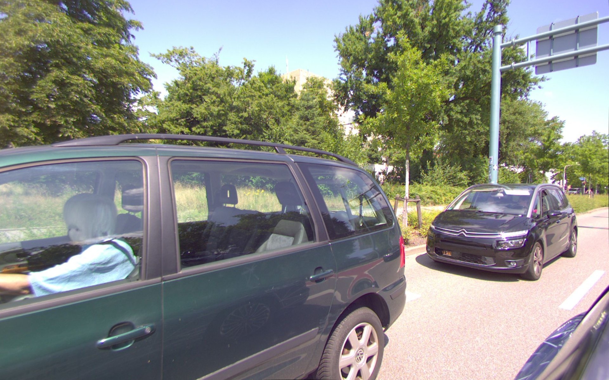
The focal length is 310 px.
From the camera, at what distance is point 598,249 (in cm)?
788

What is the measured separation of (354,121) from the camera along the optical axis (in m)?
9.12

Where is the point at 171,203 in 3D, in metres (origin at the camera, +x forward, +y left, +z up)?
(1.77, 0.72, -0.09)

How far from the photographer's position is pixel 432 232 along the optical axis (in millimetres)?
6155

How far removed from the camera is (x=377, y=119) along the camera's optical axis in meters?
8.56

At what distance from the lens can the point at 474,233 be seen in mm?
5256

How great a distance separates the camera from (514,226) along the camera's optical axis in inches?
203

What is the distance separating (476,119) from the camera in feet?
74.6

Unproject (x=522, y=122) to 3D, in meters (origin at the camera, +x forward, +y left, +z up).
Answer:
(31.18, -22.01, 6.14)

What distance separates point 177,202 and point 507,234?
5295 mm

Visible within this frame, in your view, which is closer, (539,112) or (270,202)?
(270,202)

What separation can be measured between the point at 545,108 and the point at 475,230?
51.2 metres

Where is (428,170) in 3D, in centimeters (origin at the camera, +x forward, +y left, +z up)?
(2555, -1034, 121)

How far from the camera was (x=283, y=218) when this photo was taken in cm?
361

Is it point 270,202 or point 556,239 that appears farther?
point 556,239

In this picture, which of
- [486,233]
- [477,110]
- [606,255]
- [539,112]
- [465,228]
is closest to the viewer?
[486,233]

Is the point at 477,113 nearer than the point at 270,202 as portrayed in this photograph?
No

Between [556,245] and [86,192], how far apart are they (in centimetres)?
727

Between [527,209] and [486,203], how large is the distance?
4.29ft

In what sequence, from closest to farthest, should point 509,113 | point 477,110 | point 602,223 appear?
point 602,223 < point 477,110 < point 509,113

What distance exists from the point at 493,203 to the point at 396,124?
305 centimetres

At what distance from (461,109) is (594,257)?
1815 centimetres

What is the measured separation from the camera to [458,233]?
548 centimetres
